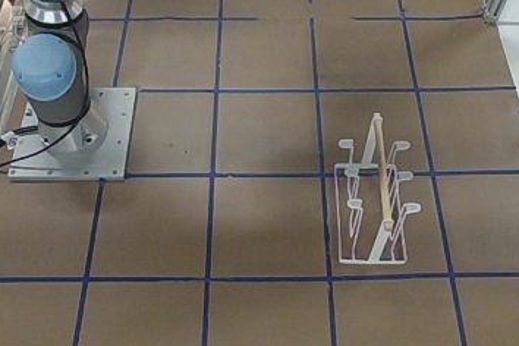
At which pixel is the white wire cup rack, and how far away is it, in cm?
(371, 211), 113.2 cm
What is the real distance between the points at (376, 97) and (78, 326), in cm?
83.0
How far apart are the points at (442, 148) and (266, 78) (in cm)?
44.8
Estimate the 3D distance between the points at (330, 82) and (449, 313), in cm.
60.7
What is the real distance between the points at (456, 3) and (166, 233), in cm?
99.3
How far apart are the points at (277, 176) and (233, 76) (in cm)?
30.6
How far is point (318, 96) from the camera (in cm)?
129.0
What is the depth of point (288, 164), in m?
1.19
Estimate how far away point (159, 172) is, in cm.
118.7
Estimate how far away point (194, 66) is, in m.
1.34
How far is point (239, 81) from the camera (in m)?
1.31
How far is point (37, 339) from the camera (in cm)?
100.5
